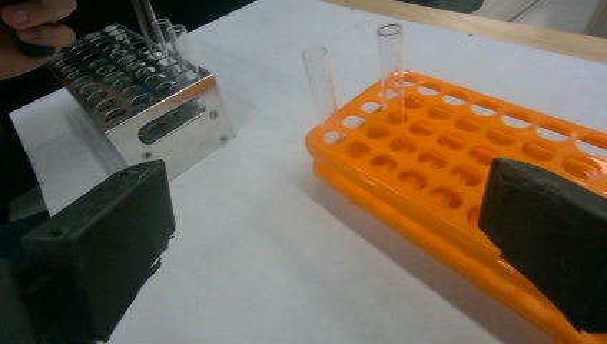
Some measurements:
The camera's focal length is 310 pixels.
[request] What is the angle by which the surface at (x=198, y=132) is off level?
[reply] 88 degrees
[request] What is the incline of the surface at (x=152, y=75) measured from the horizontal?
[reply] 1 degree
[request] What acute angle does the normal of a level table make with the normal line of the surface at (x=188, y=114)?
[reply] 32 degrees
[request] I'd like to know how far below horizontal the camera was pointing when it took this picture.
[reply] 47 degrees
